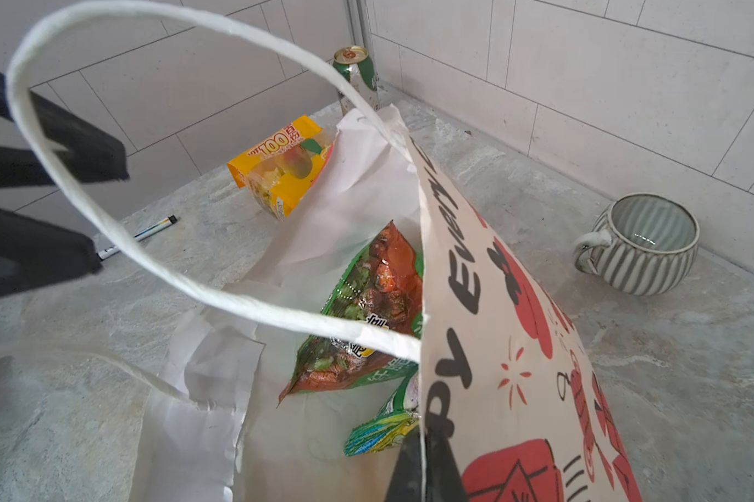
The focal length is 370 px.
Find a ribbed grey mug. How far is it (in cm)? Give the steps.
Location: (638, 249)
Edges: (616, 288), (662, 197)
Size in the image = √((662 − 616)² + (288 − 197)²) = 102 px
Real size ≈ 11.0 cm
Depth = focal length × real size / size in the image = 370 × 11.0 / 102 = 39.9 cm
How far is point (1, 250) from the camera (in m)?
0.120
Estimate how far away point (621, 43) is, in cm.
42.6
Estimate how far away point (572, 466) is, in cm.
13.8
